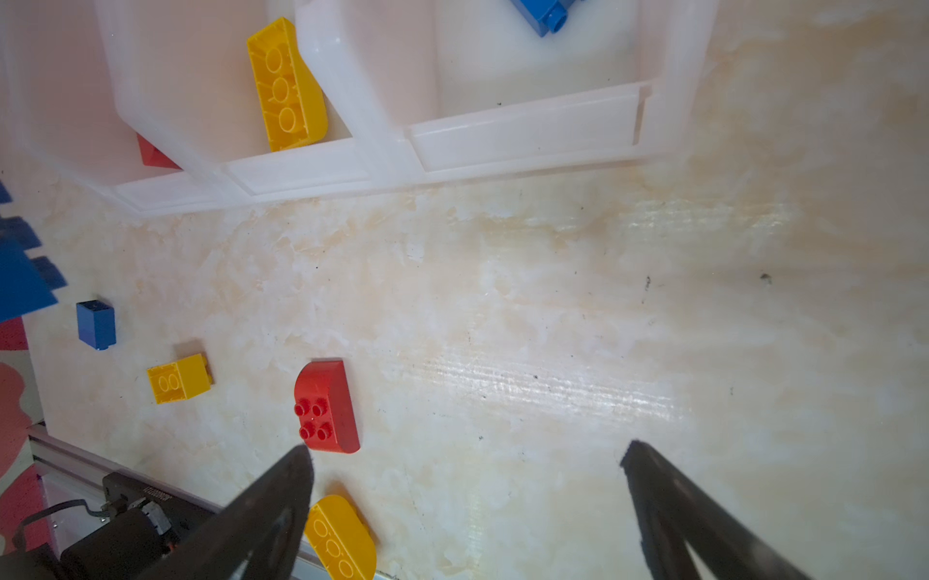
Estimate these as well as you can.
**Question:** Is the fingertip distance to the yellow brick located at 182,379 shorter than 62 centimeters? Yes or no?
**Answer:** Yes.

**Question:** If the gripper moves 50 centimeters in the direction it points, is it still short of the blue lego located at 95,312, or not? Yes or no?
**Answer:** No.

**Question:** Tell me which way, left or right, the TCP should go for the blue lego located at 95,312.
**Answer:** Left.

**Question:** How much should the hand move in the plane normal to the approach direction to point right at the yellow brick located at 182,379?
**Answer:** 23.9 centimeters left and 10.7 centimeters down.

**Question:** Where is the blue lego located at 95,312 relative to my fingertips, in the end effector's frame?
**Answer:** 37.2 centimeters left, 8.9 centimeters down and 21.9 centimeters forward.

